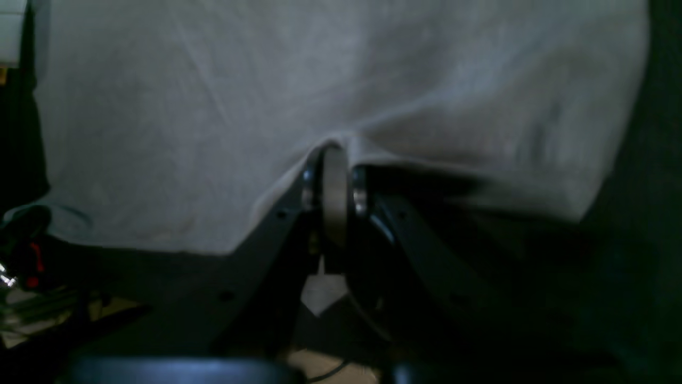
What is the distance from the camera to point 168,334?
0.049 metres

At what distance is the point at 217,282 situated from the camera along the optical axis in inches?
2.40

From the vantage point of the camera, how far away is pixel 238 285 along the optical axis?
0.196 feet

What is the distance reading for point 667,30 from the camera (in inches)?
3.91

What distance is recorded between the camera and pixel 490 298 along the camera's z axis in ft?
0.184

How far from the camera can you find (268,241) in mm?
73

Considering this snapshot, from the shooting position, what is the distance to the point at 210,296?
57 mm

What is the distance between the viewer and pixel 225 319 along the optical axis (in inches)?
2.03

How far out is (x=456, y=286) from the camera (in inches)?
2.35
